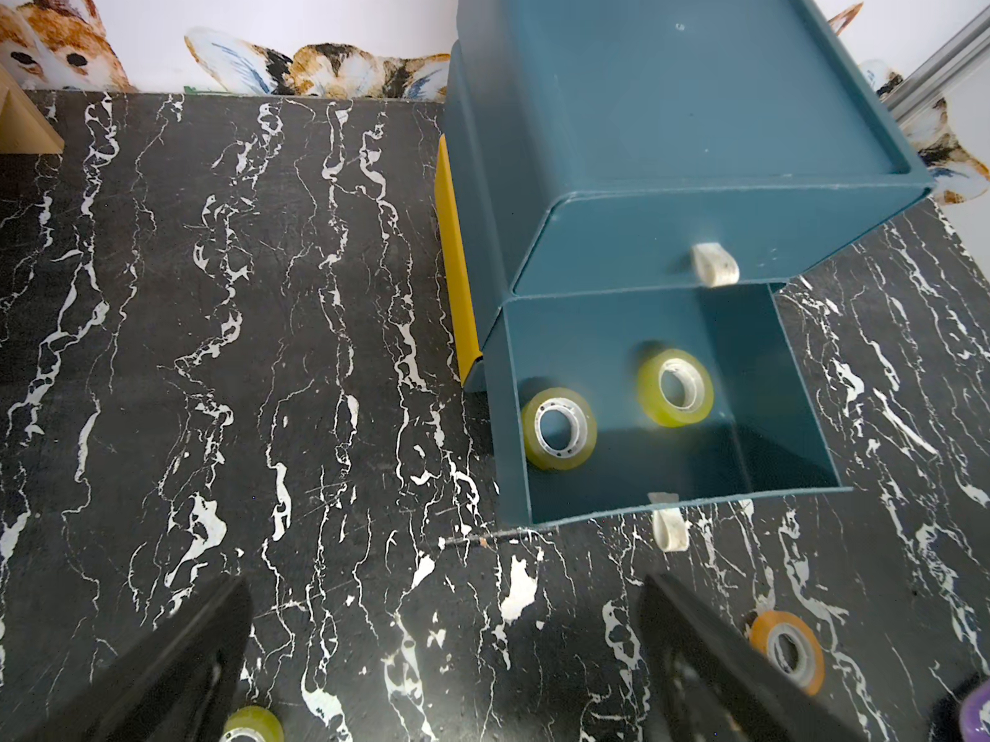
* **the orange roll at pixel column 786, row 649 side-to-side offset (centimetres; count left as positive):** -26.3
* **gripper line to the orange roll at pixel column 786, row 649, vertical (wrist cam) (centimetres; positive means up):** -24.4
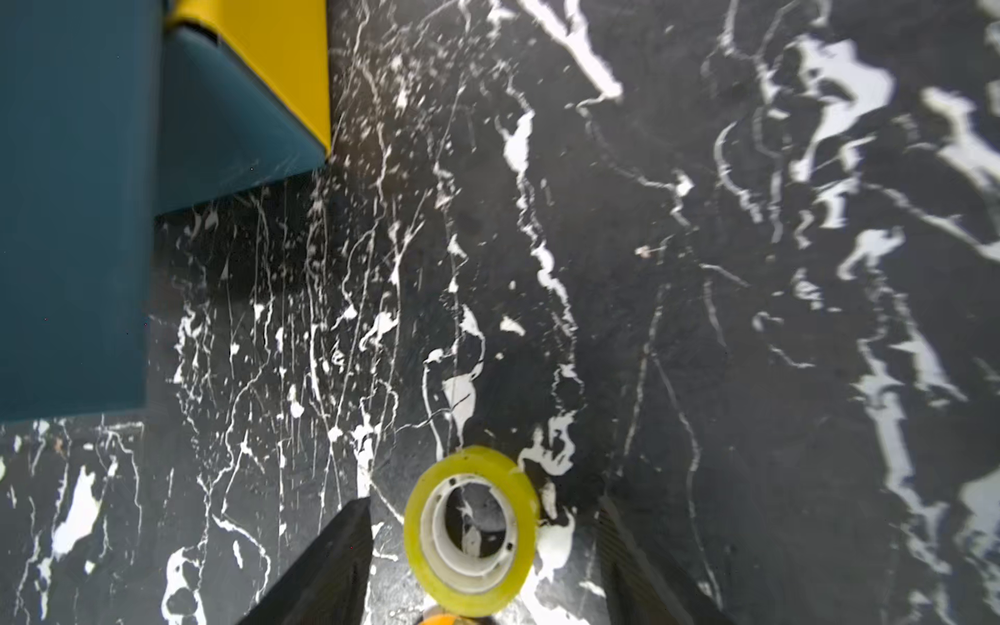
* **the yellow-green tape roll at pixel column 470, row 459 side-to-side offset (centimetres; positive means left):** 0.6
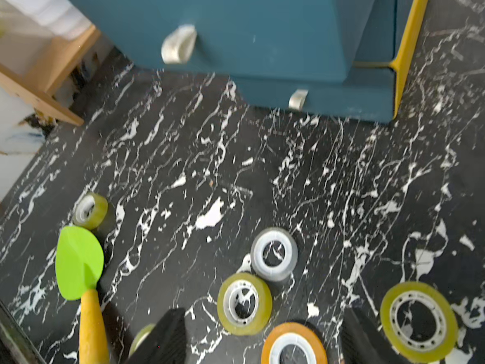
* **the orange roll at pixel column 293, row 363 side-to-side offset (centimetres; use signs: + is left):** -2.3
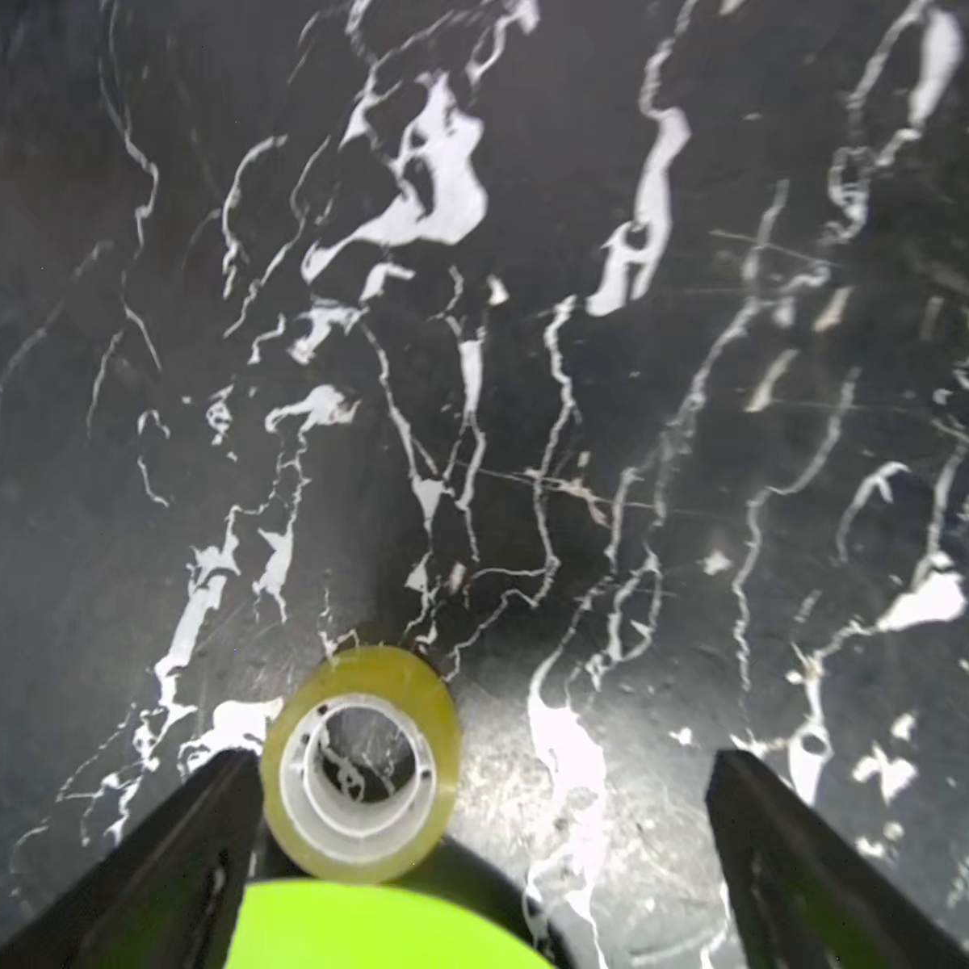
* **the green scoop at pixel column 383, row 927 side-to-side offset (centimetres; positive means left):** 2.5
